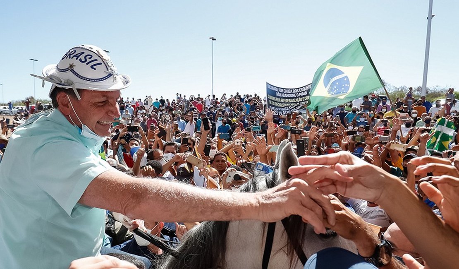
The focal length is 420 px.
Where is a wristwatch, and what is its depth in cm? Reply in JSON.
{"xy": [380, 255], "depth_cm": 122.9}
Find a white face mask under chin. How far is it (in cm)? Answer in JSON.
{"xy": [83, 126], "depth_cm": 134.7}
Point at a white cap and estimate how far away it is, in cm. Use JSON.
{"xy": [84, 71], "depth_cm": 132.5}
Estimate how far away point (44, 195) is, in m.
1.148
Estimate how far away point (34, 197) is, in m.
1.150
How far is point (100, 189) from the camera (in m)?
1.056
